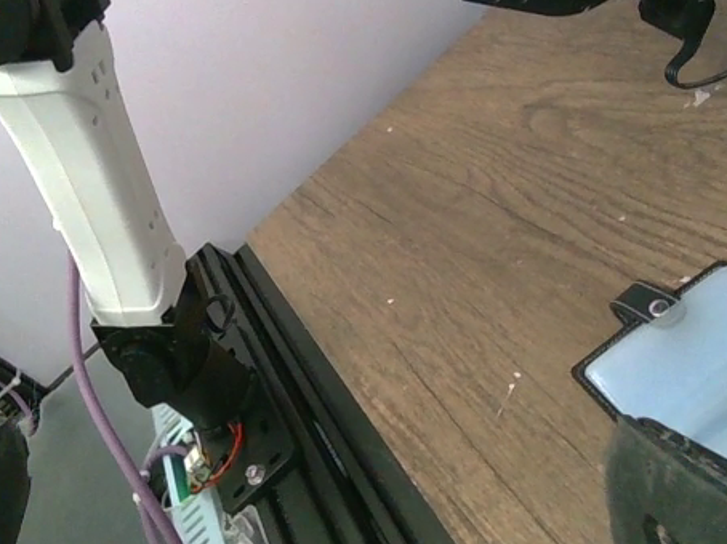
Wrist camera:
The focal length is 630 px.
### How far is it, along the gripper's heading, from the fingertips to the black frame rail located at [325, 488]? (in cm)
23.1 centimetres

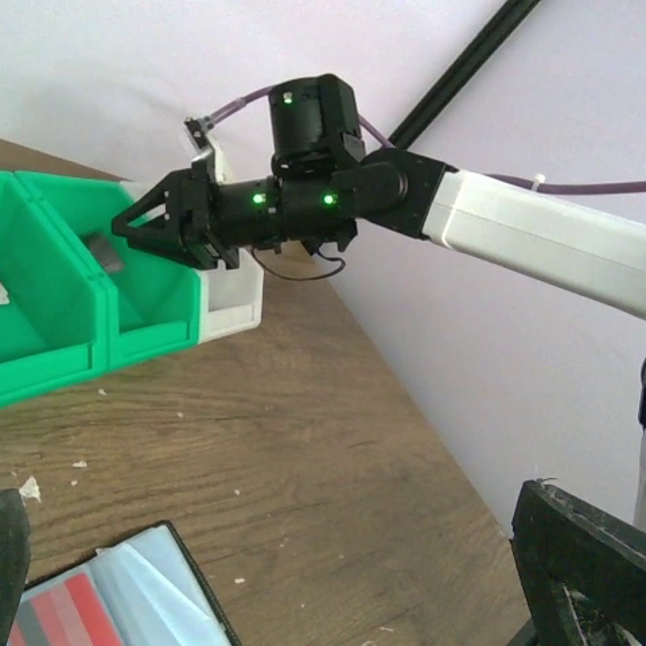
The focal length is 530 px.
### How far is it, along the gripper's heading, from the fingertips to the red card located at [61, 613]? (in cm)
12.8 centimetres

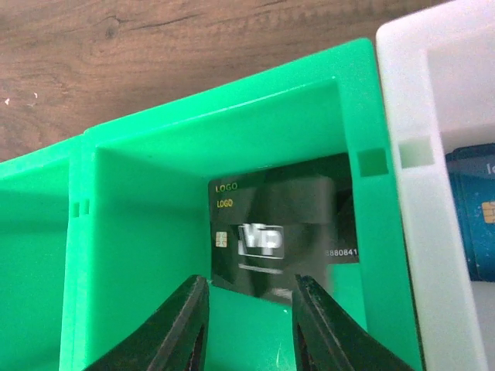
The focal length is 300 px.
### How far is it, along the gripper's heading, from the fingertips to the blue card located at [473, 212]? (in cm)
3.6 centimetres

